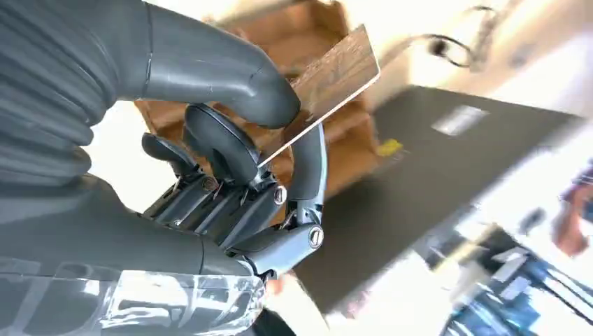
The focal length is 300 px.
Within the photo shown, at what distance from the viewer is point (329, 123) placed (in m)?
0.378

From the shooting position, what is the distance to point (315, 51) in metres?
0.341
